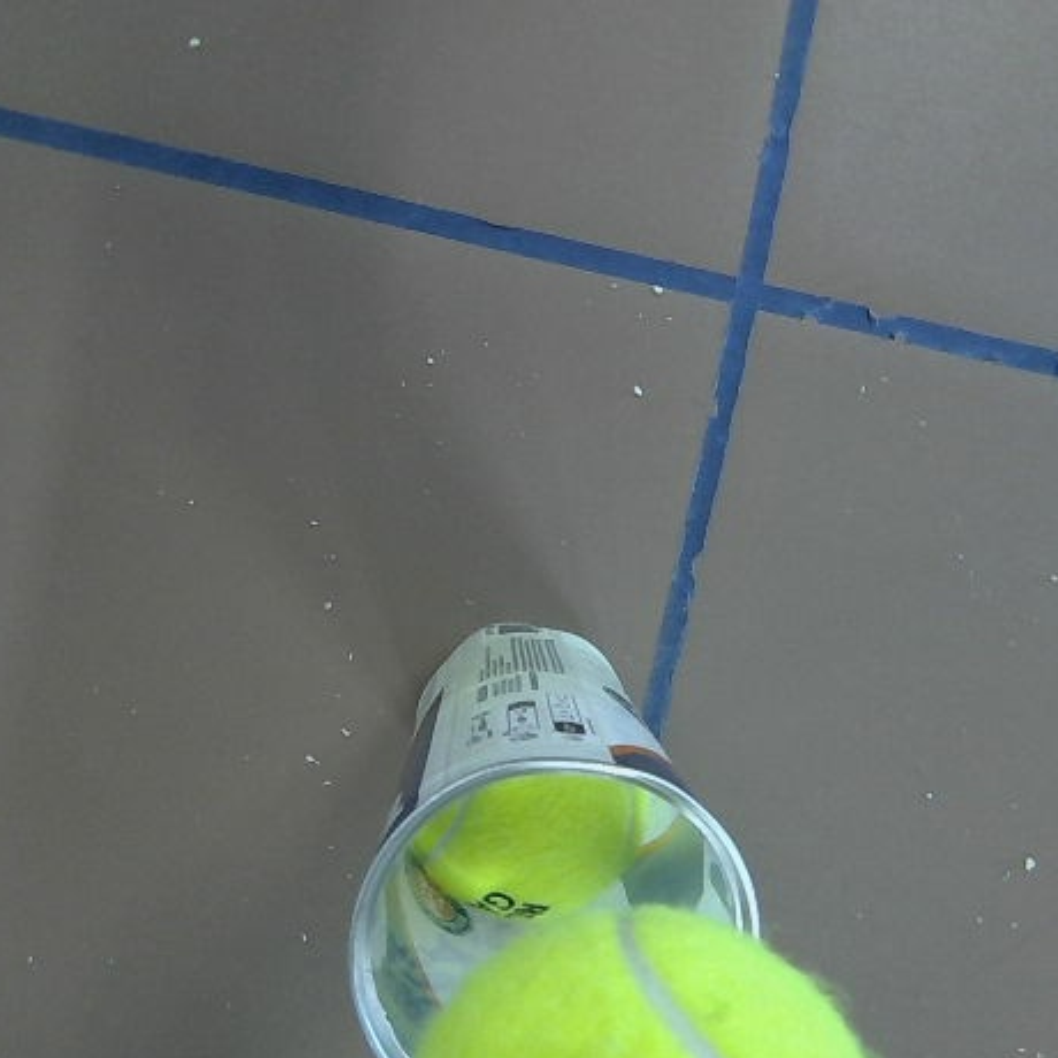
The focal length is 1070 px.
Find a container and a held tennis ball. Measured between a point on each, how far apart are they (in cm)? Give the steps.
Container: pixel (518, 714), depth ≈ 24.9 cm
Held tennis ball: pixel (642, 1015), depth ≈ 14.6 cm
Gap in the image plane ≈ 3.3 cm
Depth gap = 24.9 - 14.6 = 10.3 cm
Straight-line distance = √(gap in the image plane² + depth gap²) = √(3.3² + 10.3²) = 10.8 cm
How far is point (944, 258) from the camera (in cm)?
40.4
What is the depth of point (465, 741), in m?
0.24
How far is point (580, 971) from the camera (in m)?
0.15
